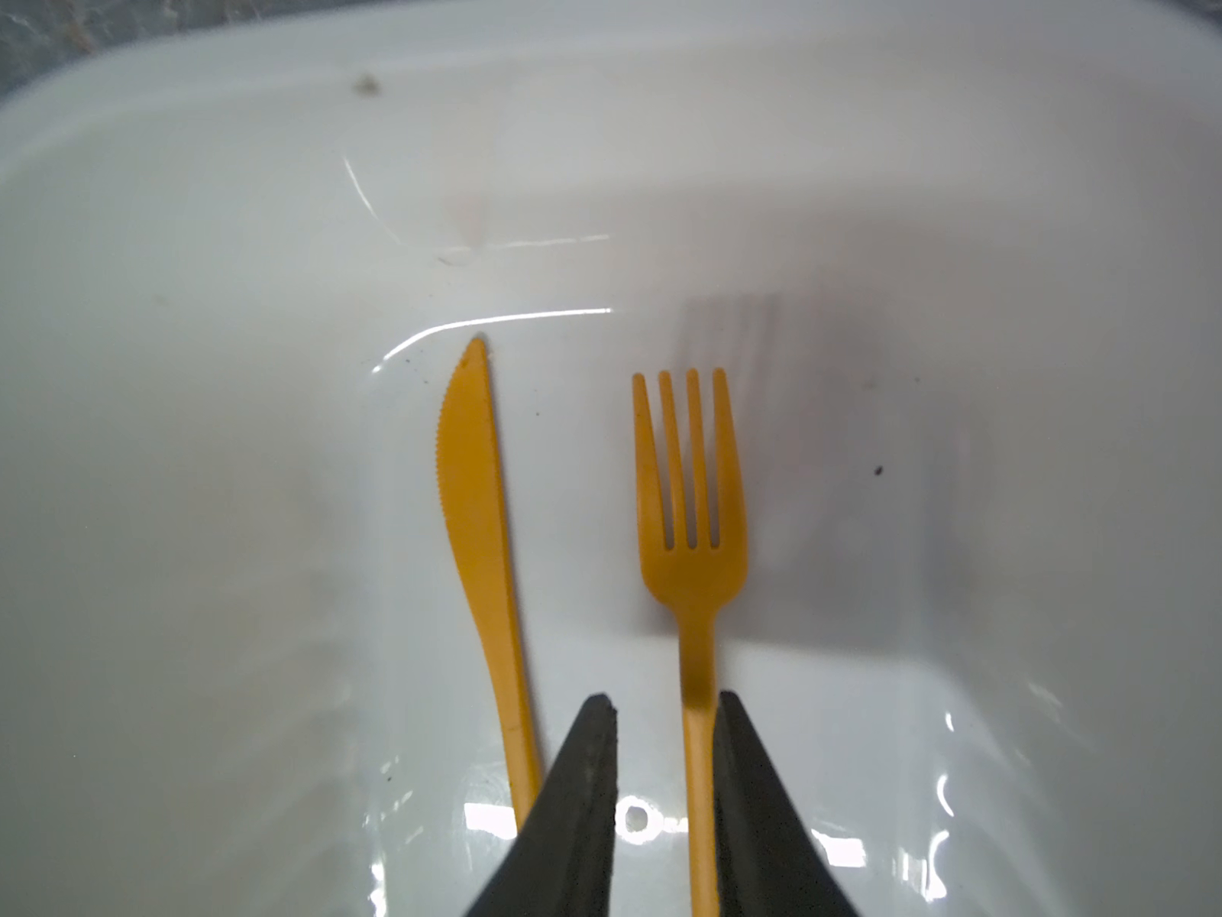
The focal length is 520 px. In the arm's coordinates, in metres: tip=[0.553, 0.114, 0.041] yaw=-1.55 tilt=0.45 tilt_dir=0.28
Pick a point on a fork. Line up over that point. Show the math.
Fork: pixel (694, 575)
Going straight down, the gripper lands at: (668, 680)
Gap right in the picture ≈ 0.006 m
Gap up in the picture ≈ 0.024 m
Picture right, in the arm's axes = (cos(yaw), sin(yaw)) = (cos(-1.55), sin(-1.55)) = (0.021, -1.000)
Picture up, in the arm's axes = (-sin(yaw), cos(yaw)) = (1.000, 0.021)
Move = gap right × picture right + gap up × picture up = 0.006 × (0.021, -1.000) + 0.024 × (1.000, 0.021) = (0.024, -0.005) m
New position = tip + move = (0.553, 0.114) + (0.024, -0.005) = (0.577, 0.109) m
Length of the move = √(0.024² + (-0.005)²) = 0.025 m
Lined up to begin with (within 0.02 m)? 0.025 ≥ 0.02, so no
